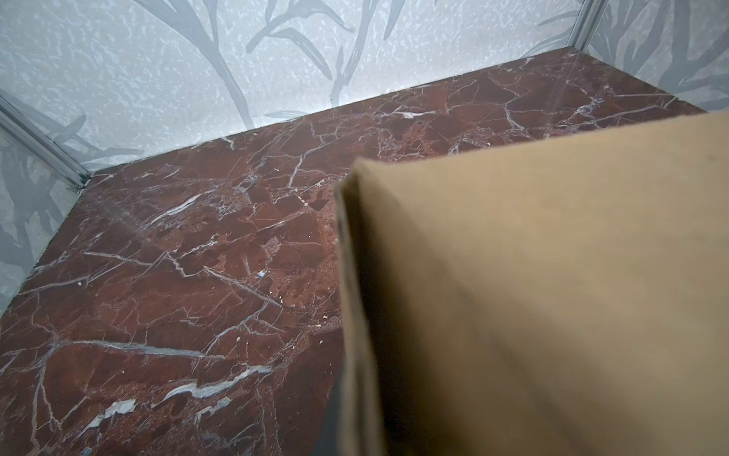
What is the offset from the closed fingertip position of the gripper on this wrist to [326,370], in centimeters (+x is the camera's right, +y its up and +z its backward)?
(-3.7, -8.7, -16.9)

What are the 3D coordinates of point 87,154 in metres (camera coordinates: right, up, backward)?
(-0.603, 0.149, -0.558)

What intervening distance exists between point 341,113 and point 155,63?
0.357 metres

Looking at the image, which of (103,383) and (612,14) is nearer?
(103,383)

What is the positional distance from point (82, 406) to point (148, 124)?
0.498 metres

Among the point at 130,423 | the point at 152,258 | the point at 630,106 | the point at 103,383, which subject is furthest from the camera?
the point at 630,106

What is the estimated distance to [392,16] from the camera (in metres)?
0.517

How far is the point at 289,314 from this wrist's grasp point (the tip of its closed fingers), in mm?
232

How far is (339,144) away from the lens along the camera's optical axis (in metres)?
0.490

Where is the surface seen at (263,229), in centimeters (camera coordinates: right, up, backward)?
(-15.1, -0.4, -38.8)

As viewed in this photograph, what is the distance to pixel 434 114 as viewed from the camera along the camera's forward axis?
50.8cm

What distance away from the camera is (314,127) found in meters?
0.535

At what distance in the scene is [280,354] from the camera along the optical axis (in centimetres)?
27.8

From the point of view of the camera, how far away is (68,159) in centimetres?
54.5

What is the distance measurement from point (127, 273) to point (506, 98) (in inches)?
28.05

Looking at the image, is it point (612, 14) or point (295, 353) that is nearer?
point (295, 353)

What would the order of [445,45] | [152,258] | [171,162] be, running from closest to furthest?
[152,258] < [171,162] < [445,45]

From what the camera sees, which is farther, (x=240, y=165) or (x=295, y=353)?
(x=240, y=165)

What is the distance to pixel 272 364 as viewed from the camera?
0.273 m

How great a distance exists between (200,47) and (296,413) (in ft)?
1.931

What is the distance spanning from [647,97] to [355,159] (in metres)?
0.527

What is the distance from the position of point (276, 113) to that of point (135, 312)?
17.51 inches

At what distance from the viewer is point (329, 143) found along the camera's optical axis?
49.6cm

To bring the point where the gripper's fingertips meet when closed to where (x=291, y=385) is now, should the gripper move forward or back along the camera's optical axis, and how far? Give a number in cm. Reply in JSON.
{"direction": "forward", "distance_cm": 16.5}

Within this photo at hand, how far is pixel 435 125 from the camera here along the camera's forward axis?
48.5 cm

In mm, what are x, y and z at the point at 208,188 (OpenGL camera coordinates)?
(-282, 66, -466)

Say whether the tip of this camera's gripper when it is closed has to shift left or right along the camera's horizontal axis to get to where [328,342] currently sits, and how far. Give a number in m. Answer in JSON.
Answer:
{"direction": "left", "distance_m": 0.037}
